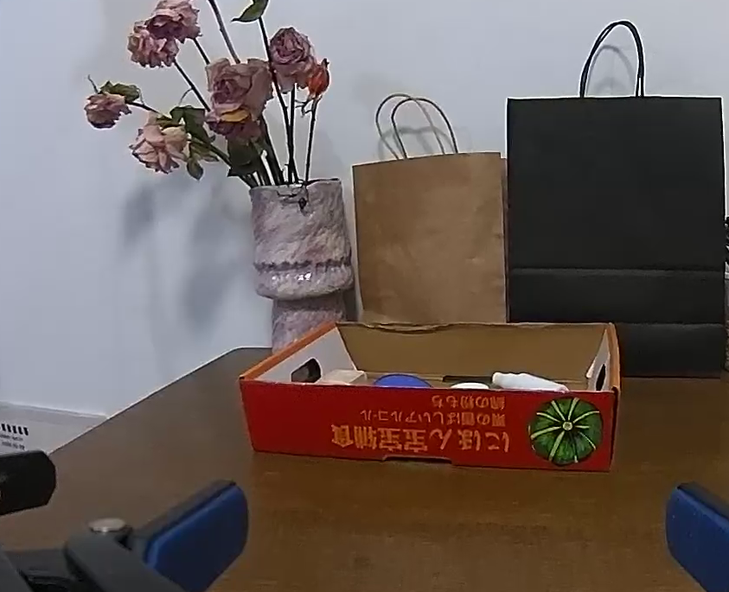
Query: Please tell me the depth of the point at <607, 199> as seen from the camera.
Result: 26.9 inches
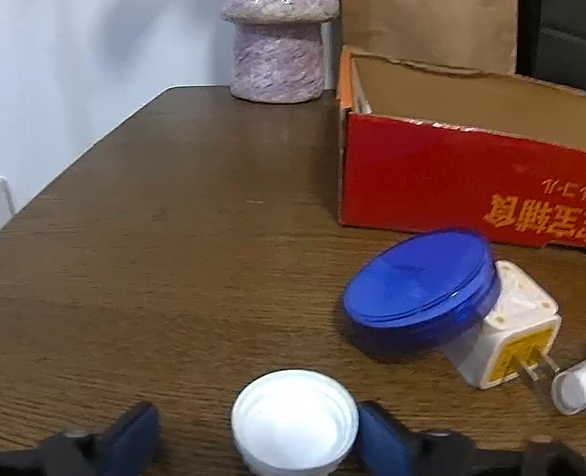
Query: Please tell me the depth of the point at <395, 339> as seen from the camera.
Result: 6.7 inches
